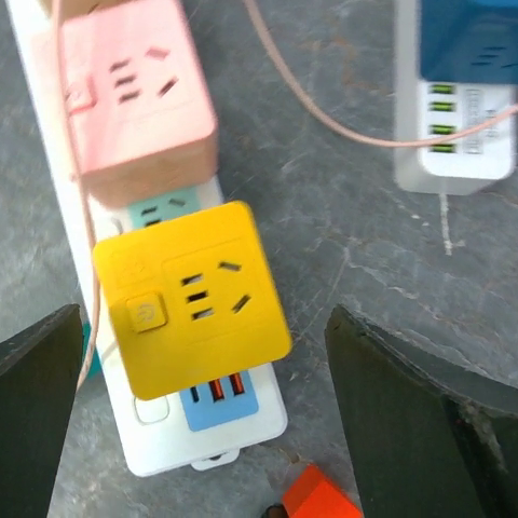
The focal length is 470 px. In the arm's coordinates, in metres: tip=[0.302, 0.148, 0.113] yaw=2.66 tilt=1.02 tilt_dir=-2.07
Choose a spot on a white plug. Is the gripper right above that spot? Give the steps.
White plug: pixel (454, 167)
Spot straight below the gripper: (203, 313)
Gap right in the image ~ 0.127 m
Gap up in the image ~ 0.074 m
Image right, in the arm's axes = (cos(yaw), sin(yaw)) = (cos(2.66), sin(2.66)) = (-0.886, 0.463)
Image up, in the arm's axes = (-sin(yaw), cos(yaw)) = (-0.463, -0.886)
Move = gap right * image right + gap up * image up = 0.127 * (-0.886, 0.463) + 0.074 * (-0.463, -0.886) = (-0.147, -0.007) m
Target = tip + move = (0.302, 0.148) + (-0.147, -0.007) = (0.155, 0.141) m
Length of the move = sqrt((-0.147)**2 + (-0.007)**2) = 0.147 m
Lined up (within 0.02 m)? 0.147 >= 0.02, so no
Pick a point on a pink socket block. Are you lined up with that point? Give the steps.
Pink socket block: pixel (139, 107)
Spot straight below the gripper: (203, 313)
Gap right in the image ~ -0.024 m
Gap up in the image ~ 0.074 m
Image right, in the arm's axes = (cos(yaw), sin(yaw)) = (cos(2.66), sin(2.66)) = (-0.886, 0.463)
Image up, in the arm's axes = (-sin(yaw), cos(yaw)) = (-0.463, -0.886)
Move = gap right * image right + gap up * image up = -0.024 * (-0.886, 0.463) + 0.074 * (-0.463, -0.886) = (-0.013, -0.077) m
Target = tip + move = (0.302, 0.148) + (-0.013, -0.077) = (0.289, 0.071) m
Length of the move = sqrt((-0.013)**2 + (-0.077)**2) = 0.078 m
Lined up (within 0.02 m)? 0.078 >= 0.02, so no
